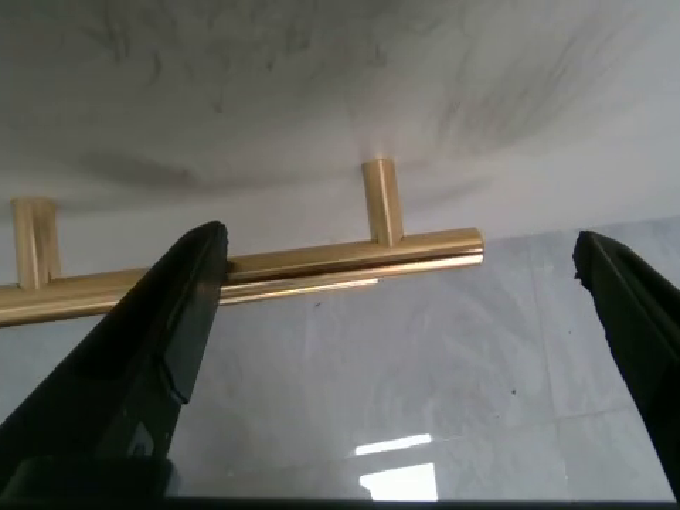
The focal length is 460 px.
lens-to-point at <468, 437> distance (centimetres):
50
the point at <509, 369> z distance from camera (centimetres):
51
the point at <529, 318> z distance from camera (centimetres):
51
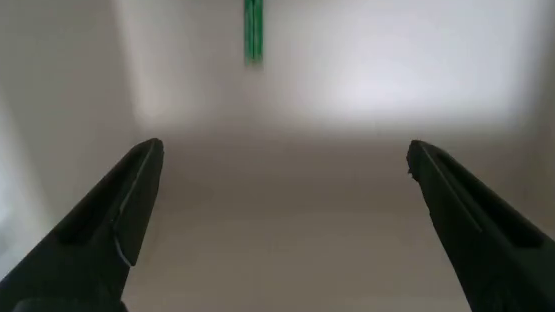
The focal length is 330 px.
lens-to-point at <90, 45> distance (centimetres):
21
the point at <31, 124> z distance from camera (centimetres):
16
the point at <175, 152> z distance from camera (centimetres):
30
